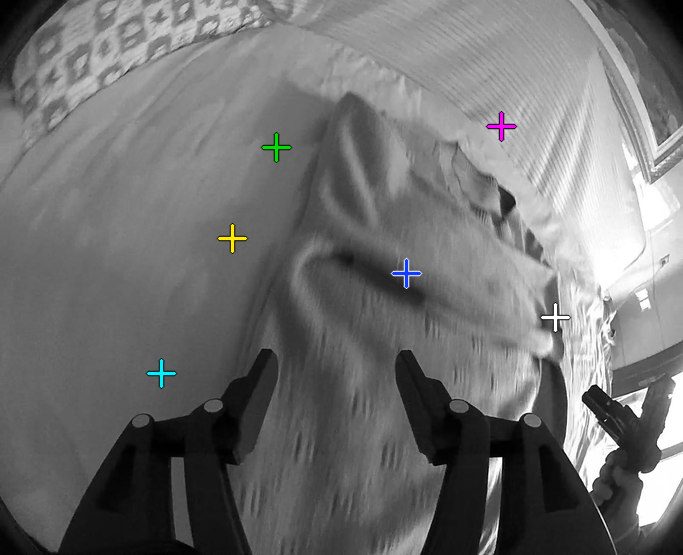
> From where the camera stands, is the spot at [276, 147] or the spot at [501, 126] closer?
spot at [276, 147]
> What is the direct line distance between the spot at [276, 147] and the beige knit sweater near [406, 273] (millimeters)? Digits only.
168
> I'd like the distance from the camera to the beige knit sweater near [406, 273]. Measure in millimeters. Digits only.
221
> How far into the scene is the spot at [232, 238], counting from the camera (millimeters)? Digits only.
186
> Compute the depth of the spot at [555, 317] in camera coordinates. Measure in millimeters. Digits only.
368
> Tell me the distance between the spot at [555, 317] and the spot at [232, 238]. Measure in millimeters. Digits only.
526
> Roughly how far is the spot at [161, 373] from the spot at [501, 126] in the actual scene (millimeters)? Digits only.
553
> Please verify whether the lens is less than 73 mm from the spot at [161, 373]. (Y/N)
N
